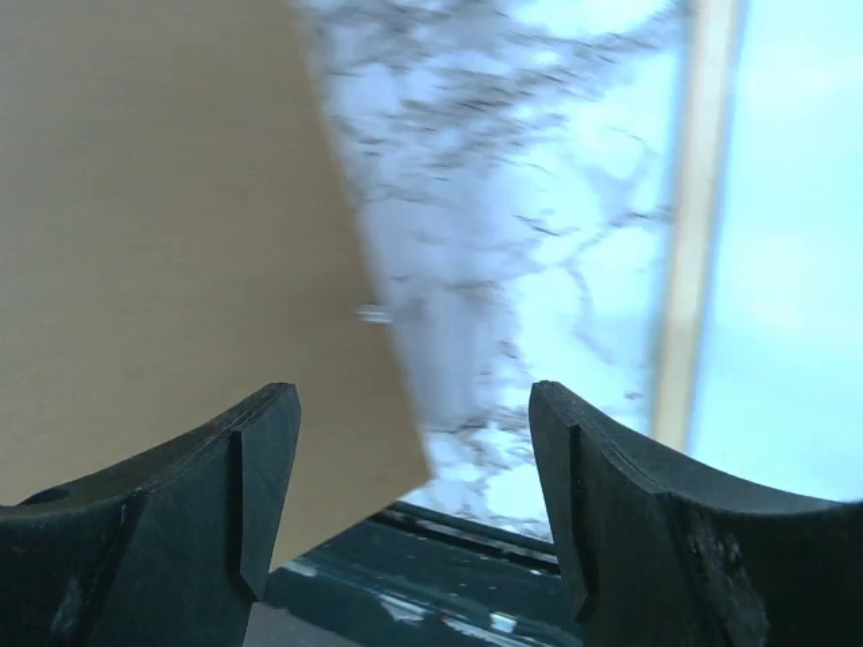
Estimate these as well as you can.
the plain brown backing board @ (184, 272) along-axis distance ahead of gripper - 2.2 inches
the plain brown backing board lateral offset from jaws - 3.3 inches left
